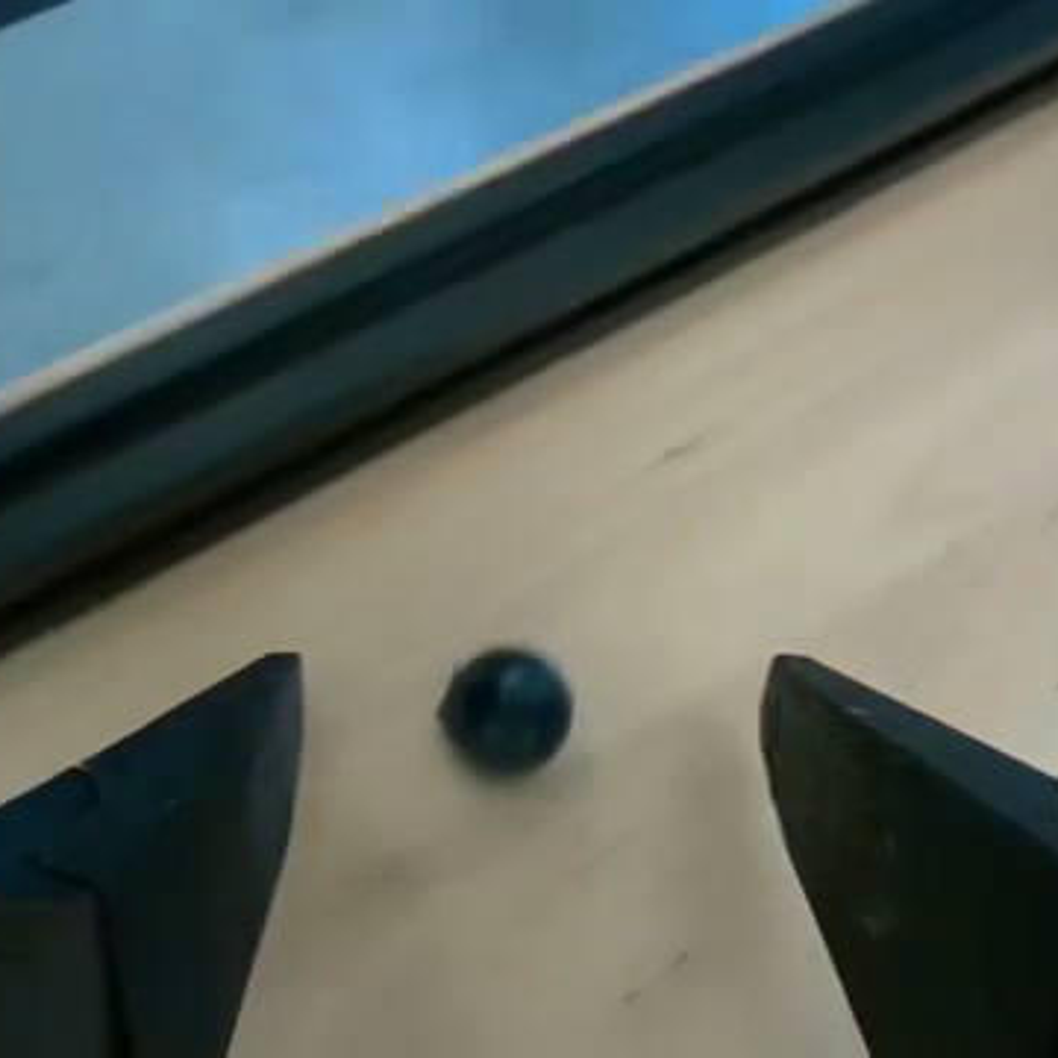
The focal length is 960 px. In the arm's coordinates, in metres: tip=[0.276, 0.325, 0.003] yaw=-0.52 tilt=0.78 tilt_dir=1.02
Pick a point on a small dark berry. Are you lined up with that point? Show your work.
Small dark berry: pixel (506, 709)
Going straight down, the gripper lands at: (525, 704)
Error right in the image: about -0.002 m
Error up in the image: about 0.000 m
Image right, in the arm's axes = (cos(yaw), sin(yaw)) = (cos(-0.52), sin(-0.52)) = (0.868, -0.497)
Image up, in the arm's axes = (-sin(yaw), cos(yaw)) = (0.497, 0.868)
Move = error right * image right + error up * image up = -0.002 * (0.868, -0.497) + 0.000 * (0.497, 0.868) = (-0.002, 0.001) m
Goal = tip + move = (0.276, 0.325) + (-0.002, 0.001) = (0.274, 0.326) m
Length of the move = sqrt((-0.002)^2 + 0.001^2) = 0.002 m
Lined up (within 0.02 m)? 0.002 < 0.02, so yes
